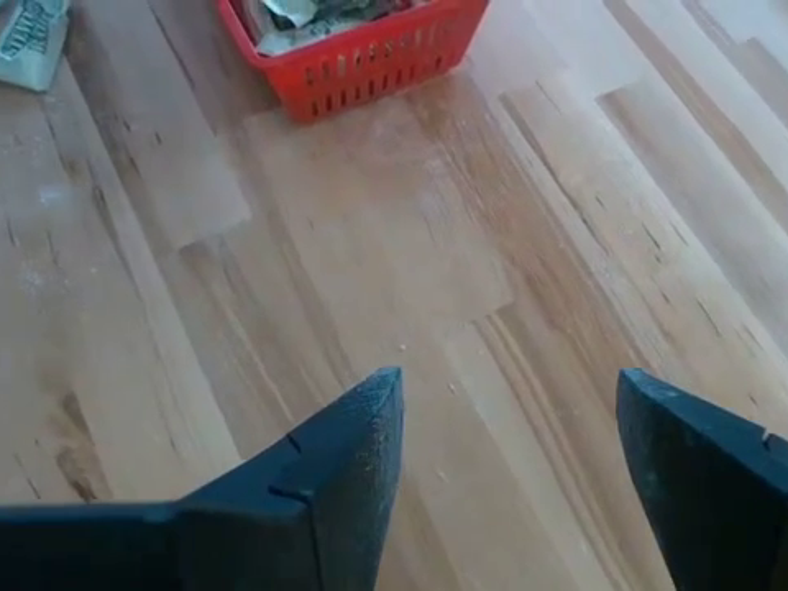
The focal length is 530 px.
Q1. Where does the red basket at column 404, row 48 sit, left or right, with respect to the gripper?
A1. left

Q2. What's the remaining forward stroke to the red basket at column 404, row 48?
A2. roughly 163 mm

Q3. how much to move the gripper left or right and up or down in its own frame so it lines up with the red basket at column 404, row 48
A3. left: 38 mm, up: 77 mm

